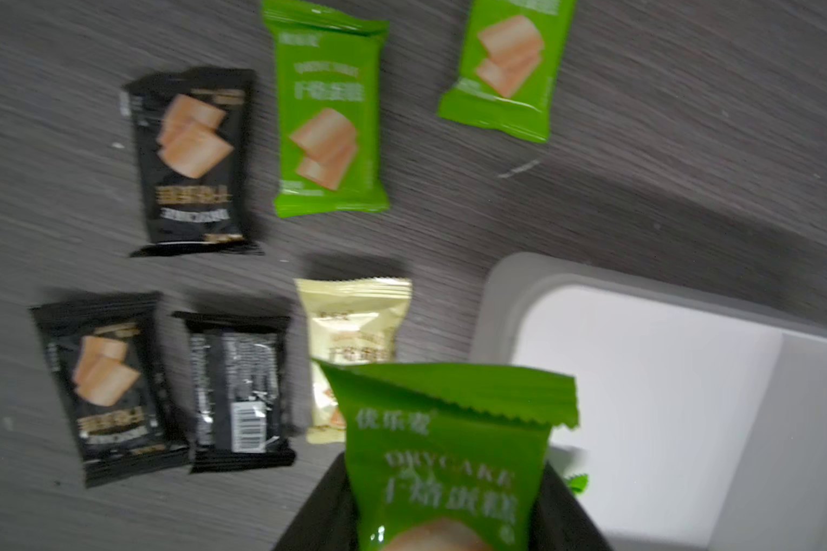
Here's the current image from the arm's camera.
If this photo were printed on thin paper and held up to a light, would the green packet at pixel (328, 45) look to the left or right of the black packet at pixel (97, 332) when seen from the front? -> Right
After a quarter turn clockwise of the image, which of the black packet at pixel (97, 332) or the green packet at pixel (328, 45) lies closer to the left edge? -> The black packet
If a sideways scanning beam hits the black packet at pixel (97, 332) after the green packet at pixel (328, 45), is it travelling toward the left or right? -> Left
If the items were listed from top to bottom as they appear in the image, would the black packet at pixel (97, 332) come after the green packet at pixel (328, 45)? -> Yes
